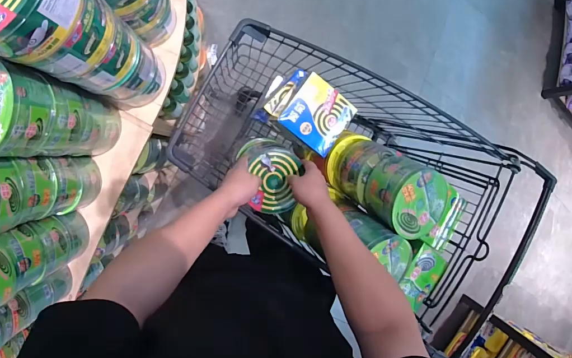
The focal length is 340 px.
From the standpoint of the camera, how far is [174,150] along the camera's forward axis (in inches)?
26.67

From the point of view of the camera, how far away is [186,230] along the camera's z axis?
0.47 m

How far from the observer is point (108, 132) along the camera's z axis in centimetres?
64.6

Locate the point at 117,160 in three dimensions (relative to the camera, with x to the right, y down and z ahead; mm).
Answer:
(-379, -41, 710)

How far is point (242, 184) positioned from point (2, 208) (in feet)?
1.26

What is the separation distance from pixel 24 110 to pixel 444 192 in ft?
2.27

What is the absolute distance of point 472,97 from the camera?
4.880 ft

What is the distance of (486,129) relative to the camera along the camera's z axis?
1.44 m

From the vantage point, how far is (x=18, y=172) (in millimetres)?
398

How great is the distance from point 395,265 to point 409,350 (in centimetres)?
25.4

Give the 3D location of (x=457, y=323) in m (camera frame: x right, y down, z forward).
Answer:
(0.901, 0.719, 1.485)

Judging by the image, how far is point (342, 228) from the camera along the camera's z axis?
20.83 inches

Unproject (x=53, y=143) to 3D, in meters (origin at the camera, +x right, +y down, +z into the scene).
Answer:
(-0.347, -0.054, 0.430)

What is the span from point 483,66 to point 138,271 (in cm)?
177.3

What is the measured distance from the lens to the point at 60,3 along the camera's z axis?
0.864 feet

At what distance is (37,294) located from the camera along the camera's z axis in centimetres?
56.5
